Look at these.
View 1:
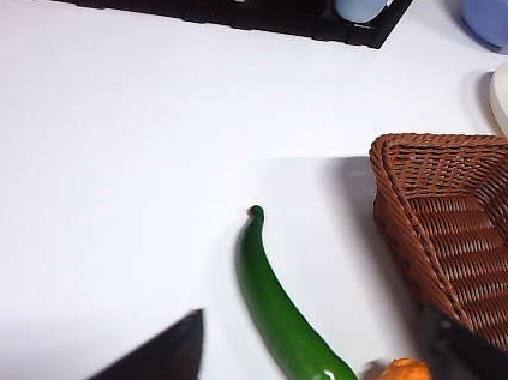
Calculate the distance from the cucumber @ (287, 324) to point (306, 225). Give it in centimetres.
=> 11.3 cm.
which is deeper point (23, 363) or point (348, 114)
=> Point (348, 114).
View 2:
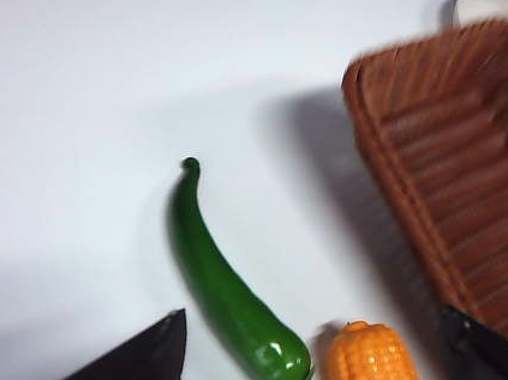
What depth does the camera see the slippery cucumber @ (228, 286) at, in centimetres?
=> 31.6 cm.
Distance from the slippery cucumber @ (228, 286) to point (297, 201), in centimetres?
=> 11.2 cm.
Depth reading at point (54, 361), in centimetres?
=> 29.2 cm.
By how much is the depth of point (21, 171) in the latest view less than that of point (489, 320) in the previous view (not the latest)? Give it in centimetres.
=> 8.8 cm.
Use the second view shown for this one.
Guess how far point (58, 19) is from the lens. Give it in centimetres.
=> 41.0 cm.
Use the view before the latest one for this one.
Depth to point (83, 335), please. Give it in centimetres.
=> 32.7 cm.
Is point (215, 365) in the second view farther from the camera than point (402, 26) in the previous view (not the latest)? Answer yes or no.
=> No.
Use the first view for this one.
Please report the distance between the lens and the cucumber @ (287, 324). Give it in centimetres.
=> 34.5 cm.
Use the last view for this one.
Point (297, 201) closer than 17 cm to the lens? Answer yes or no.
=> No.
